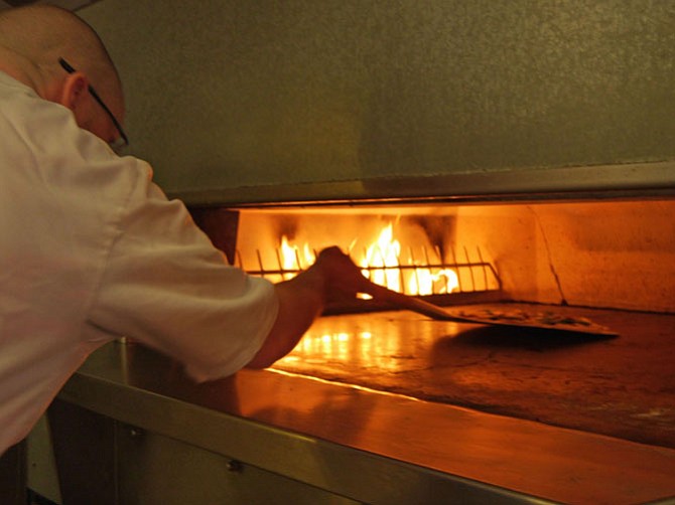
further back: the spot at pixel (507, 234) or the eyeglasses: the spot at pixel (507, 234)
measured depth of the metal grate: 2.7 m
range to the spot at pixel (579, 136): 1.7 m
the spot at pixel (262, 309) depth value: 1.6 m
depth at the spot at pixel (315, 122): 2.0 m
straight-line distance the metal grate located at (396, 271) to the spot at pixel (262, 309): 1.2 m
Distance (the spot at pixel (507, 234), the eyeglasses located at (100, 102)): 1.4 m
